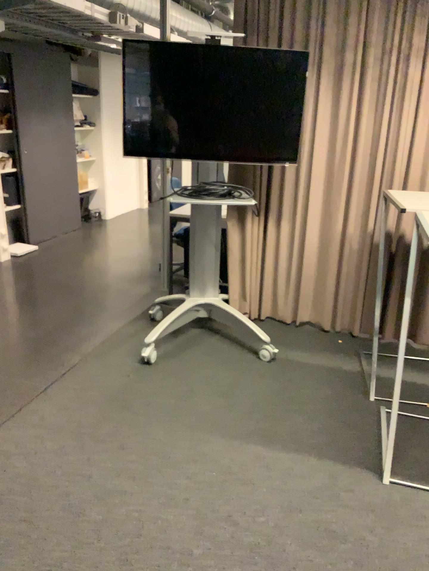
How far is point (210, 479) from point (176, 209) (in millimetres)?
1804

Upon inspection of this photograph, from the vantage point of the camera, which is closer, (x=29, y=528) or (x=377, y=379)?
(x=29, y=528)

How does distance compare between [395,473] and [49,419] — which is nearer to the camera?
[395,473]

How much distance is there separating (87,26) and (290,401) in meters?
3.36

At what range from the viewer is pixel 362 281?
3.39m

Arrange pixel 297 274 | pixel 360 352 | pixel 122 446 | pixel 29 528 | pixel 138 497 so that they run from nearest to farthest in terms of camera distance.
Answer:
1. pixel 29 528
2. pixel 138 497
3. pixel 122 446
4. pixel 360 352
5. pixel 297 274

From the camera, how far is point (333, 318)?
11.5ft

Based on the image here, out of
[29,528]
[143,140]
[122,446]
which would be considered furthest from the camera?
[143,140]

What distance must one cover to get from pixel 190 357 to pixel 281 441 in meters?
0.96

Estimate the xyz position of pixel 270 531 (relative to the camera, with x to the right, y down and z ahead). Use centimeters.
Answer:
(22, 96, 183)

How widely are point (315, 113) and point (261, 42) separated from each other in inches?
22.3

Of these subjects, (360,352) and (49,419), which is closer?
(49,419)

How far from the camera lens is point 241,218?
11.3ft

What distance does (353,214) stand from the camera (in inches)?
129

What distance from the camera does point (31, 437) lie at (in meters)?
2.30

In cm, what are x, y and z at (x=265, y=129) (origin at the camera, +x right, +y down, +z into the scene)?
(32, -92, 294)

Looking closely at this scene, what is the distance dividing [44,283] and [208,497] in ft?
9.67

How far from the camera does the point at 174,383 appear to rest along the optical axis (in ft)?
9.18

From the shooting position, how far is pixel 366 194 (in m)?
3.21

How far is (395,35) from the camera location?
285cm

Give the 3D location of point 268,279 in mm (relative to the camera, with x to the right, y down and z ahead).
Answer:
(406, -3, 3566)

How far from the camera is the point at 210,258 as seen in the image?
334 cm

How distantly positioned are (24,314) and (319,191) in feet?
7.76
